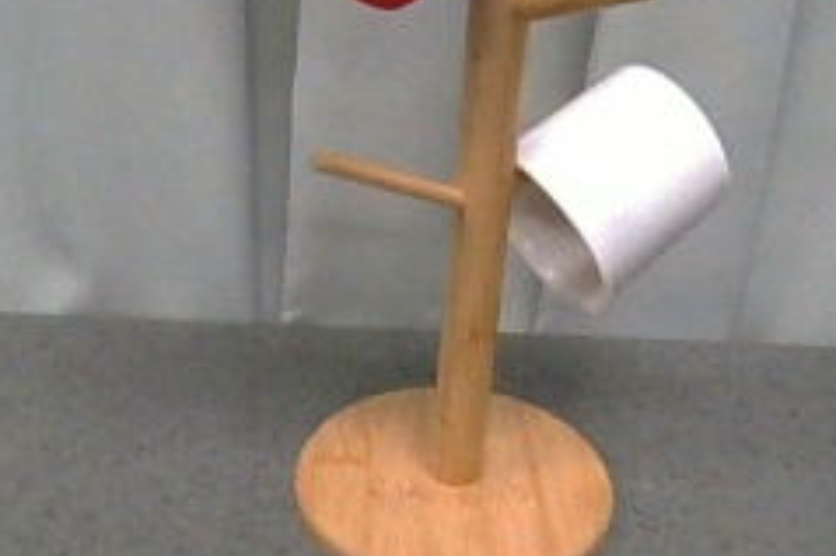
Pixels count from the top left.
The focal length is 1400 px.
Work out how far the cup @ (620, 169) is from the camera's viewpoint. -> About 49.7 centimetres.
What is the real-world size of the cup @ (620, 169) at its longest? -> I'd put the cup @ (620, 169) at 9.1 centimetres.
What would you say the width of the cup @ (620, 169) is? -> That'd be about 6.2 centimetres.
